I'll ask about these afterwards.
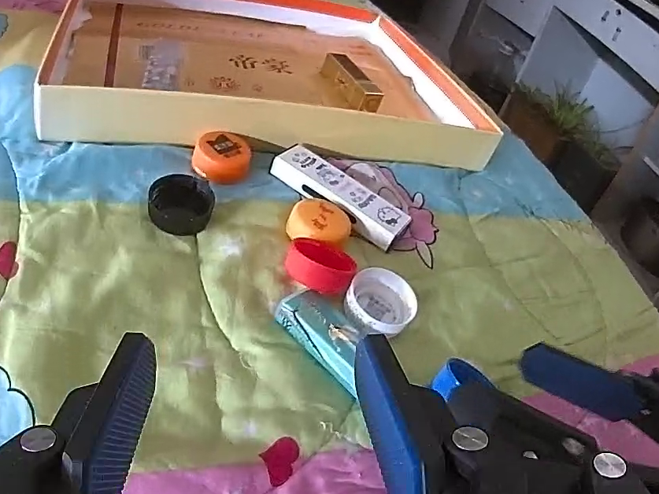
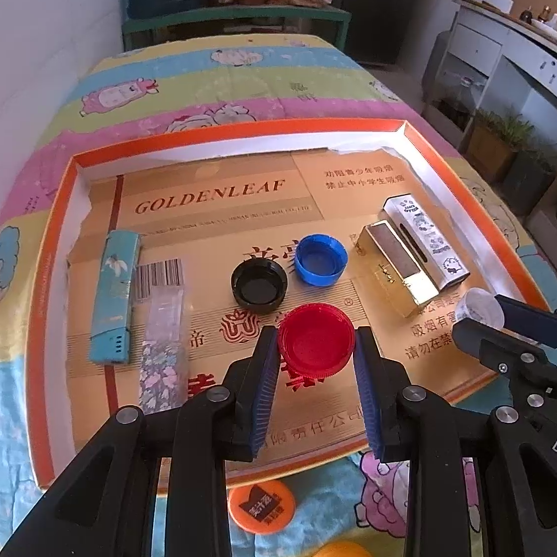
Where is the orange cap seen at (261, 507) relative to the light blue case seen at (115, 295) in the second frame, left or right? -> Right.
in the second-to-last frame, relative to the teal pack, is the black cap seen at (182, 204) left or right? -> Left.
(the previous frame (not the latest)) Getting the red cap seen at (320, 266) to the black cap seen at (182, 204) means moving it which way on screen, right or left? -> Left.
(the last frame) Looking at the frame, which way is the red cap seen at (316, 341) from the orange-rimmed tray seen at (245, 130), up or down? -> Down.
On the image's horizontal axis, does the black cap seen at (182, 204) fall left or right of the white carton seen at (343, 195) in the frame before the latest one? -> Left.
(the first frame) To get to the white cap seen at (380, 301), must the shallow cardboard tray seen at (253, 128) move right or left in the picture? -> Right.
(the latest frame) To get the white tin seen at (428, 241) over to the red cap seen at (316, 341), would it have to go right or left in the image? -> Left.
